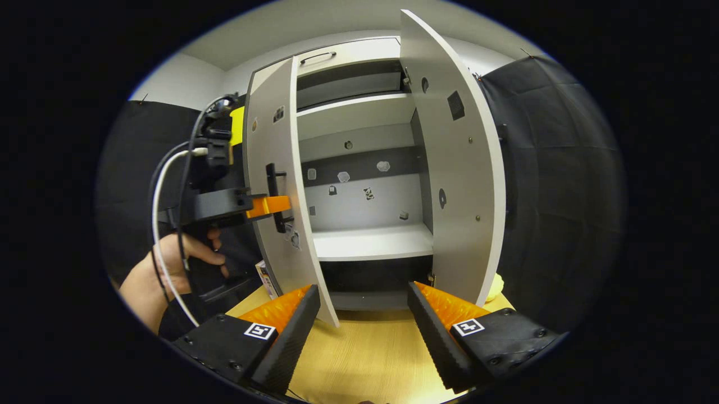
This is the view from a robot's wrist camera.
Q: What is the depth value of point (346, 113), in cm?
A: 49.1 centimetres
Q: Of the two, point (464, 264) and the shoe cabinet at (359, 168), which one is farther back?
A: the shoe cabinet at (359, 168)
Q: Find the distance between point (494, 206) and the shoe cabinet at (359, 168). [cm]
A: 62.6 centimetres
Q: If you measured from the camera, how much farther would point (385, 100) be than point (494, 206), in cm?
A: 27.9 centimetres
